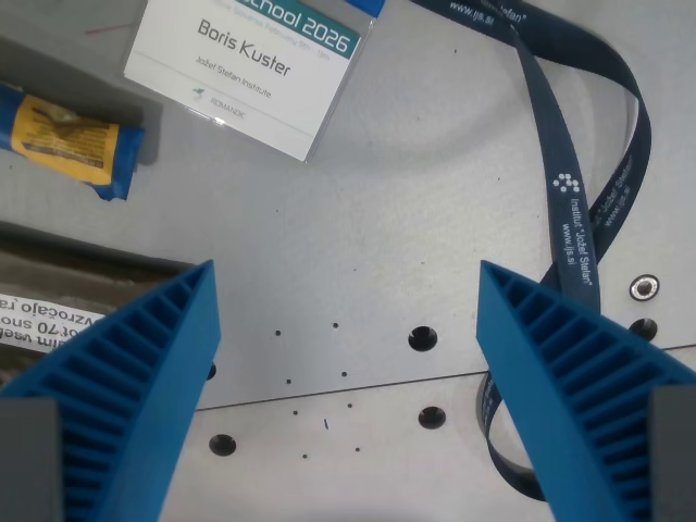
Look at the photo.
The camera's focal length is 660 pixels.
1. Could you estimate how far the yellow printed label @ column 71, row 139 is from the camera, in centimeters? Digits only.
32.3
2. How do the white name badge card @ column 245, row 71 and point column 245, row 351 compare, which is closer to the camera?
white name badge card @ column 245, row 71
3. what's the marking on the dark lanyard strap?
White printed text and a dotted logo
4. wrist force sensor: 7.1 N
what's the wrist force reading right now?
7.1 N
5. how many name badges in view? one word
One
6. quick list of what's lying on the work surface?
A name badge, a dark lanyard, a blue and yellow wrapped item and a dark package with a white label.
